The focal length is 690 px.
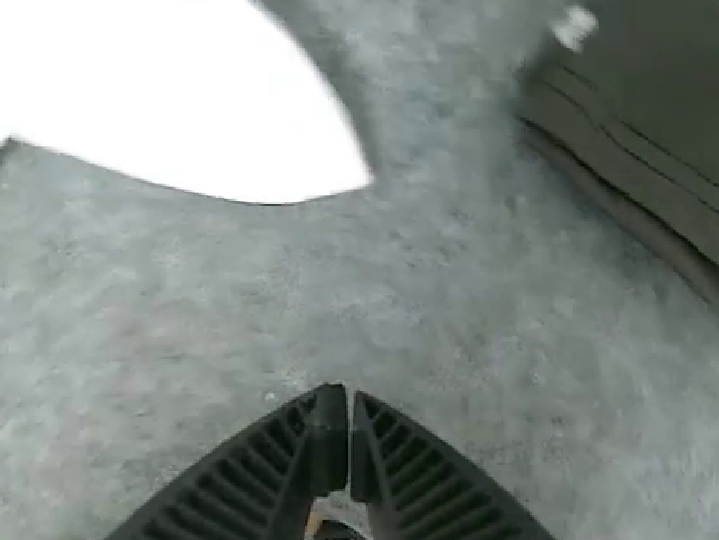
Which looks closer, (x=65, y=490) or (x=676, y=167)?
(x=676, y=167)

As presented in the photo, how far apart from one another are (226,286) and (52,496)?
9.8cm

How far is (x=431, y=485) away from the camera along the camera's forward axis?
0.104 metres

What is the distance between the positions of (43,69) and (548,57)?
0.156m

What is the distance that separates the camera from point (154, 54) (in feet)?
0.717

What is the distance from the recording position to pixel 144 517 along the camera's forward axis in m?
0.093

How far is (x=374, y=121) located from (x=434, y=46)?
0.097ft

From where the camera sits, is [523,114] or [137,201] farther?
[137,201]

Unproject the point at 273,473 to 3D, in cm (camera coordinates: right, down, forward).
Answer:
(-1.3, 3.2, 10.8)

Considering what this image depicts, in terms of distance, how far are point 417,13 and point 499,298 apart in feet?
0.310

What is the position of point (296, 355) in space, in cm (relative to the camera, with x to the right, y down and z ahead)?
(-2.1, 2.9, 23.5)

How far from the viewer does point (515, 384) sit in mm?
237

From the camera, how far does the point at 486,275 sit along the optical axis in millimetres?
230

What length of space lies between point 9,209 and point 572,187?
0.594 feet

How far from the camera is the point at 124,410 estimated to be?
0.240m

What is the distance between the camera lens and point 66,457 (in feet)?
0.797

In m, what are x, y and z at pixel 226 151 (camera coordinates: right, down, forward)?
(-0.042, -0.038, 0.224)

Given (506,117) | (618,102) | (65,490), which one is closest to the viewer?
(618,102)

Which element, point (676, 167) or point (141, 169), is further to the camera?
point (141, 169)

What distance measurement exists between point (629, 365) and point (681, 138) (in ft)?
0.262

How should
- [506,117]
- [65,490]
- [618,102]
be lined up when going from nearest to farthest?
[618,102], [506,117], [65,490]

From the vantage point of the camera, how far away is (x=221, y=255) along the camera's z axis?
0.230 meters

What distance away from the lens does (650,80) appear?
19.8 cm
